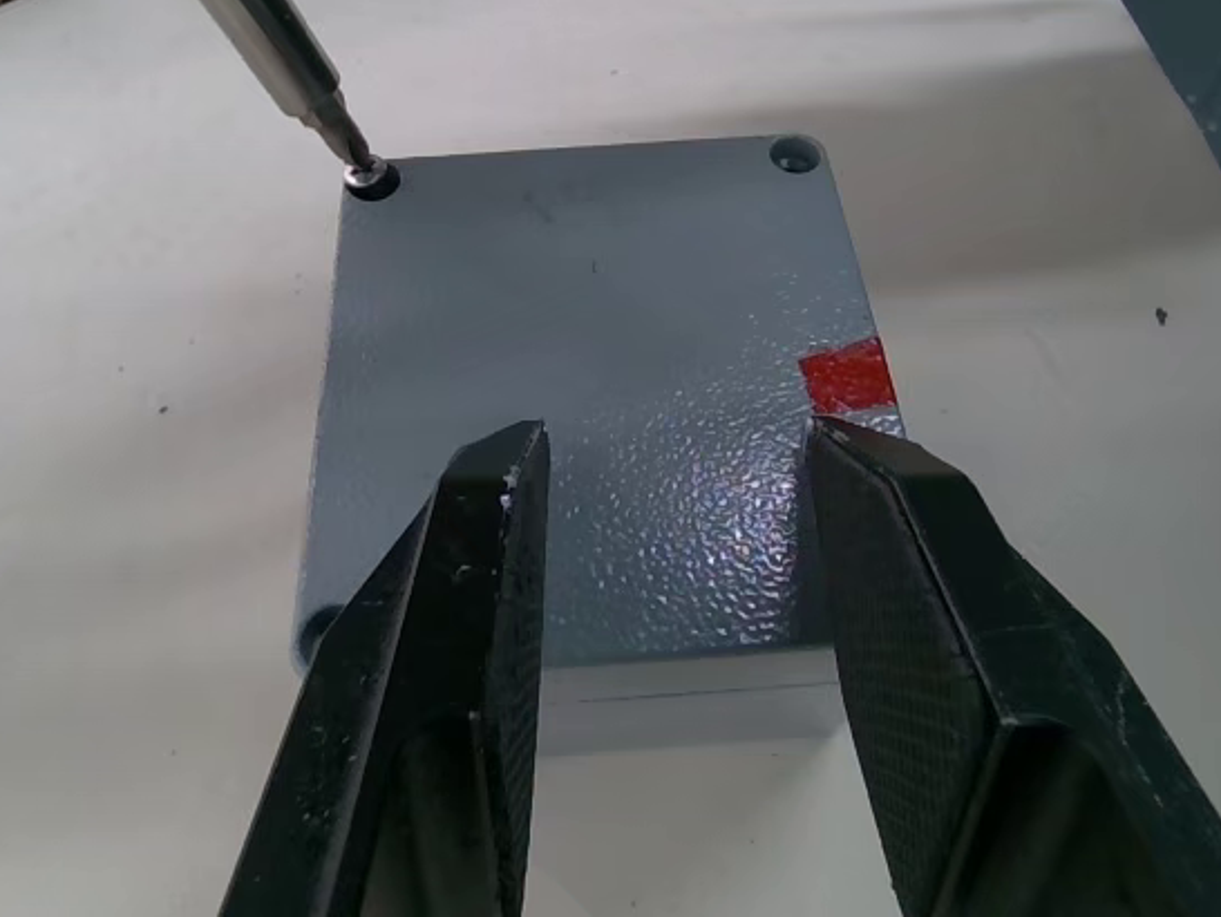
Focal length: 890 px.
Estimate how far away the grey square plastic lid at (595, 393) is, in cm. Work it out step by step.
Physical size ≈ 6.0 cm
Edges: (327, 363), (807, 418)
Apparent size = √((807 − 327)² + (418 − 363)²) = 483 px
Depth = focal length × physical size / apparent size = 890 × 6.0 / 483 = 11.1 cm
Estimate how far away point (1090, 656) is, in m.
0.061
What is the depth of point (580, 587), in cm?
9.6
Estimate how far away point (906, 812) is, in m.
0.070
